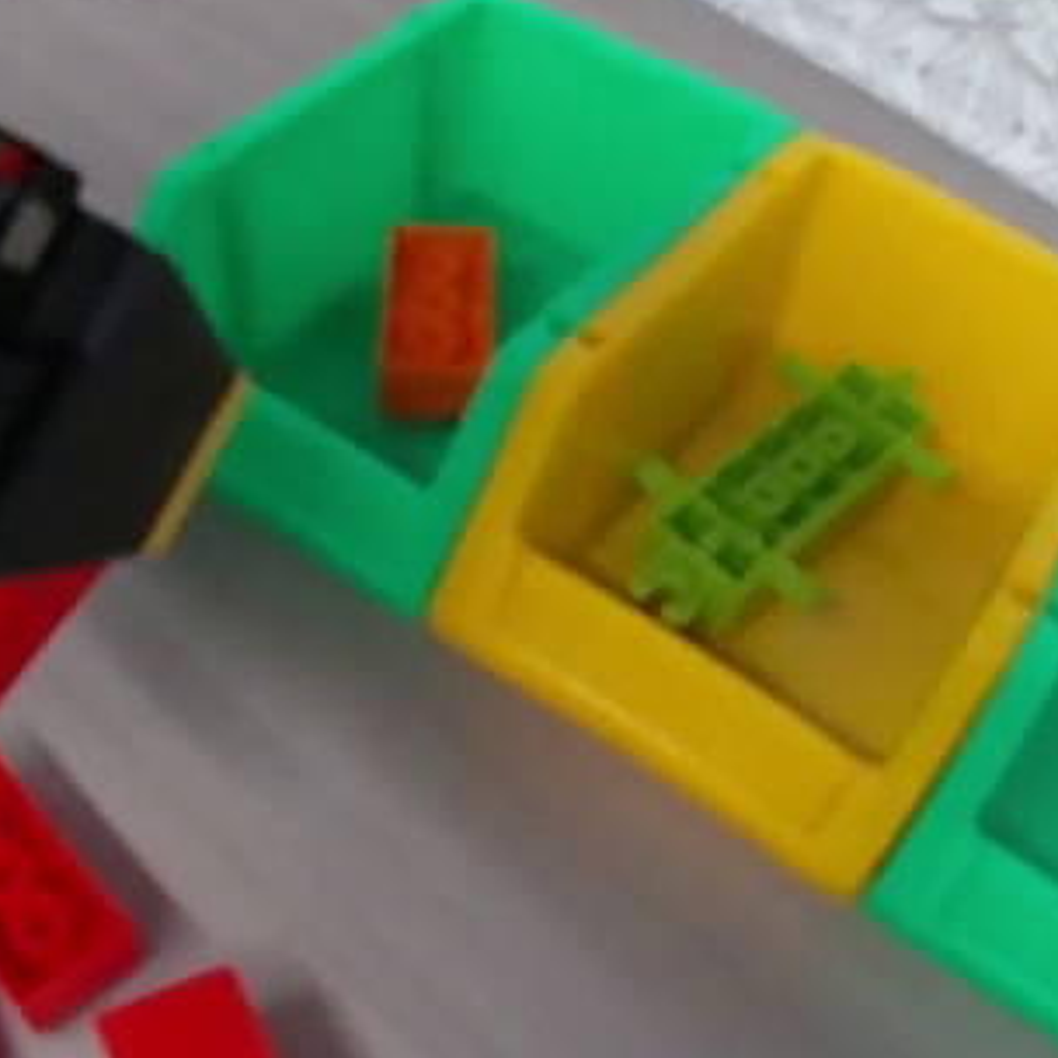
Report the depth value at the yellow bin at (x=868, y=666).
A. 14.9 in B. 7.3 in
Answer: A
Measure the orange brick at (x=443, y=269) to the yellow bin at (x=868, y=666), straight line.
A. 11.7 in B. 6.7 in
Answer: B
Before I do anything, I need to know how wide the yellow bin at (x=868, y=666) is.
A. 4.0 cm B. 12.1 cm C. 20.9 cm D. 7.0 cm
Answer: B
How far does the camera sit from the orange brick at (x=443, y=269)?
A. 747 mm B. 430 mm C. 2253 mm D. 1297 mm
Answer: B
